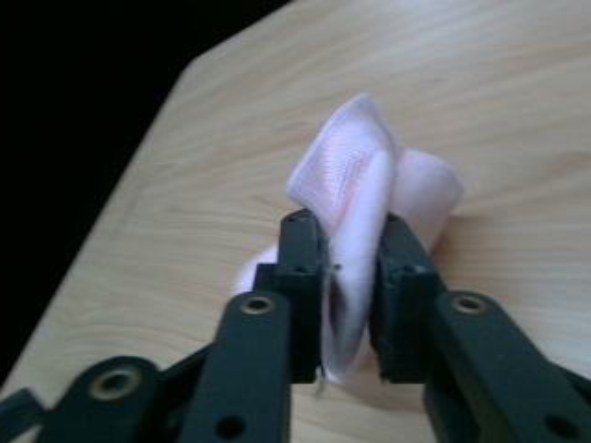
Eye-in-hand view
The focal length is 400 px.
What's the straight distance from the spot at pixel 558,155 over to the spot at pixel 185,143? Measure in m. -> 0.348 meters
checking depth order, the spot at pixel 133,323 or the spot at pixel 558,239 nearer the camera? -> The spot at pixel 558,239
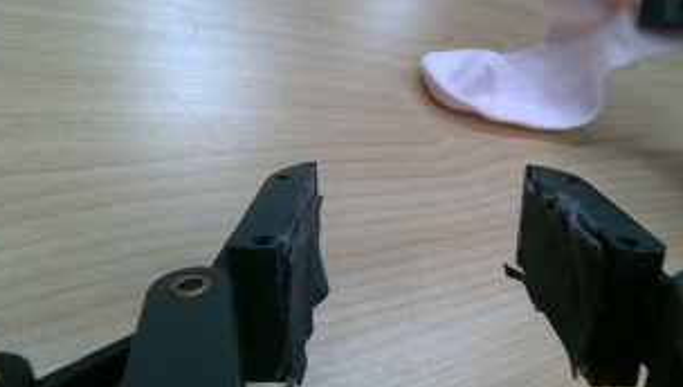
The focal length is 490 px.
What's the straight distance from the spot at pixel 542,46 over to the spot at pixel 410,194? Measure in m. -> 0.151 meters
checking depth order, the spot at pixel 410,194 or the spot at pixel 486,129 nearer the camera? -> The spot at pixel 410,194
